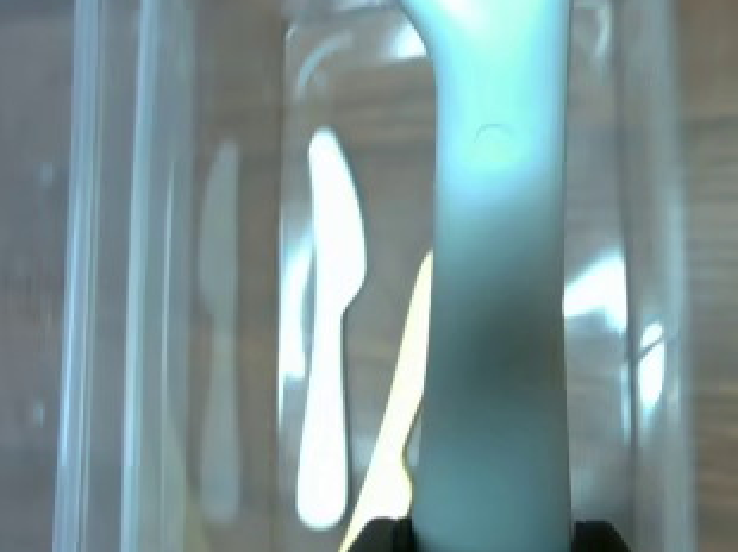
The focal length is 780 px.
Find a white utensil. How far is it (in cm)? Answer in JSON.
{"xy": [334, 193], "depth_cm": 36.2}
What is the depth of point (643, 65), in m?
0.347
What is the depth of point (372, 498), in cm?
34.3
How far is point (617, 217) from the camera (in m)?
0.342
